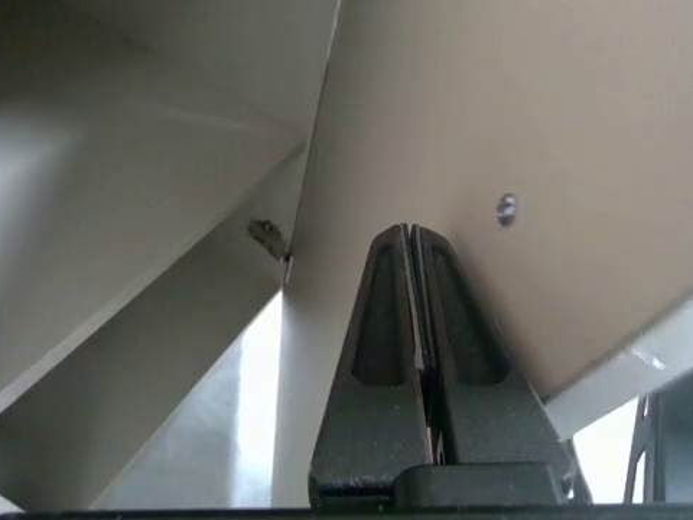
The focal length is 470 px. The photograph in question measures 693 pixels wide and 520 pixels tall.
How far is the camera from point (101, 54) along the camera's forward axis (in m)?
0.503

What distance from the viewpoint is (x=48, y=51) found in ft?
1.595

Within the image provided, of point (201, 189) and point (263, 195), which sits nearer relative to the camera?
point (201, 189)

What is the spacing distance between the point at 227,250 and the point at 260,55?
30.2 centimetres

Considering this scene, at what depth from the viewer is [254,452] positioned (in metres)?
0.688

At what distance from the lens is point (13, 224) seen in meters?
0.357

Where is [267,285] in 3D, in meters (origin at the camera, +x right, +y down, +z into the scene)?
(-0.114, 0.037, 0.693)

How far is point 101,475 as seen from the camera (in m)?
0.504

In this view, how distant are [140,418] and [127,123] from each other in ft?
1.062

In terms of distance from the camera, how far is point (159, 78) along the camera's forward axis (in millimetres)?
502

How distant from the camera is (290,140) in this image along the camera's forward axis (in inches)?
19.43

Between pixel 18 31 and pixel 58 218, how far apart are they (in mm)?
260

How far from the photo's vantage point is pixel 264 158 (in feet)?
1.542

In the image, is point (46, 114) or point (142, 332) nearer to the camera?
point (46, 114)

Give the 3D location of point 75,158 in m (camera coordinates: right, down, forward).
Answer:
(-0.228, -0.086, 0.410)

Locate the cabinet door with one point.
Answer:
[607,130]

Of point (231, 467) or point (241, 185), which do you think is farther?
point (231, 467)

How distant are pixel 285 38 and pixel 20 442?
0.487 meters
